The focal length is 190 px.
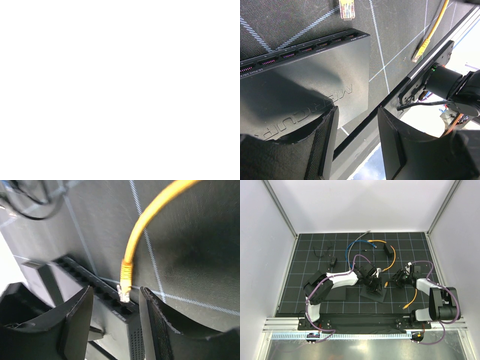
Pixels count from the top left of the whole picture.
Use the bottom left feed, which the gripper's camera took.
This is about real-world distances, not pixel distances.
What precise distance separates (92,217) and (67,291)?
0.463ft

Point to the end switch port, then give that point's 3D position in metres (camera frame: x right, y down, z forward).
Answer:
[125, 308], at (0.006, 0.040, 0.200)

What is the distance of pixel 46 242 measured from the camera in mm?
340

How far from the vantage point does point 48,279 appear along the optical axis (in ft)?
1.329

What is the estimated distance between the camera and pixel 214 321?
0.134m

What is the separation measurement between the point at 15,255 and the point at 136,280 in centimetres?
63.9

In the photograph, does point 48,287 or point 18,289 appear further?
point 48,287

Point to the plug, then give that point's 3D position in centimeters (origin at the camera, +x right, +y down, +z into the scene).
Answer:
(124, 291), at (0.4, 2.0, 18.8)

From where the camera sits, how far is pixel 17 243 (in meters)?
0.551

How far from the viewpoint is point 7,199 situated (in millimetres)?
394

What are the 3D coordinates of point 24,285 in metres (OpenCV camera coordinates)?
(-0.110, 0.018, 0.221)

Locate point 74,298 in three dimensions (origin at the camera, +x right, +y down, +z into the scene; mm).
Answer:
(-26, 16, 111)

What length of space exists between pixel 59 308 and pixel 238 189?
100 mm

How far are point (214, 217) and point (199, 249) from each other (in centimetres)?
2.2

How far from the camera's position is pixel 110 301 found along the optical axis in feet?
0.679

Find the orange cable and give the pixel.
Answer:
[172, 190]

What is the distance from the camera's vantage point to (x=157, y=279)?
15.9 cm

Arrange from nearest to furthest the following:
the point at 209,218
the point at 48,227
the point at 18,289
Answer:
the point at 209,218
the point at 18,289
the point at 48,227

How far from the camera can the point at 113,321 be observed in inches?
7.95

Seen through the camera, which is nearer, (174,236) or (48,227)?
(174,236)
